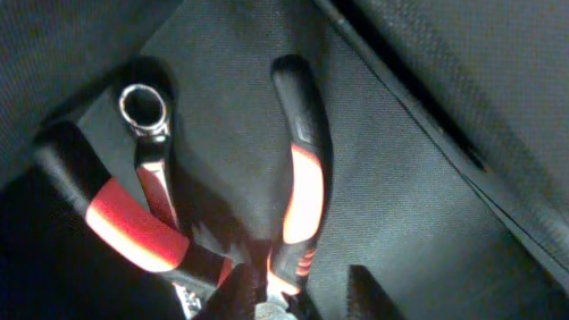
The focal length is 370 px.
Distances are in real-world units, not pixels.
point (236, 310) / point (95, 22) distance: 0.08 meters.
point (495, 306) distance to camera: 0.17 meters.
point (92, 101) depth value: 0.15 meters.
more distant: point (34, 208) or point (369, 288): Point (34, 208).
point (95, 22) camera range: 0.09 meters.
